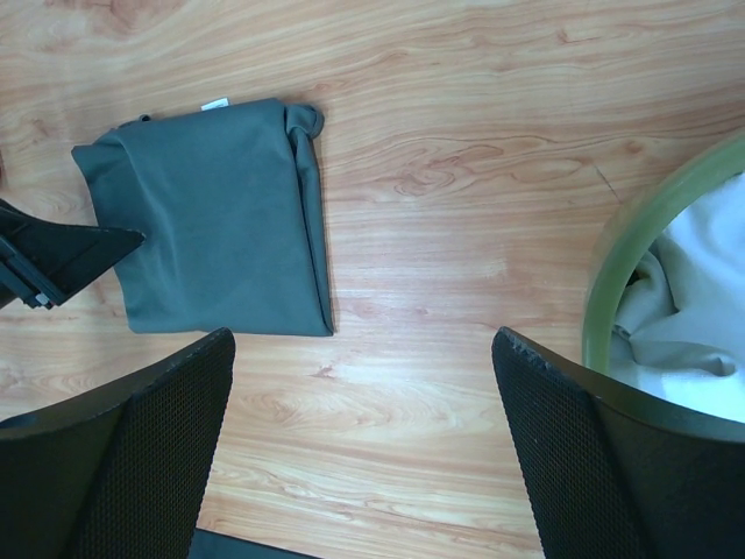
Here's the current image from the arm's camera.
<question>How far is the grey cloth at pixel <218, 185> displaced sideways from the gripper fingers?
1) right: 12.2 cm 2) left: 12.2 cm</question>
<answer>2</answer>
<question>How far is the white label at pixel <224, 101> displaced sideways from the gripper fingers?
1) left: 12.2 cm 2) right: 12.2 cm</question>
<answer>1</answer>
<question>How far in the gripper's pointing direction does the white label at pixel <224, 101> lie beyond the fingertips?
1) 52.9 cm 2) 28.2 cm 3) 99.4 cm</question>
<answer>2</answer>
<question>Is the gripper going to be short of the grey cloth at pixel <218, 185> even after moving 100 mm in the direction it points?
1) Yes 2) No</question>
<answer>1</answer>
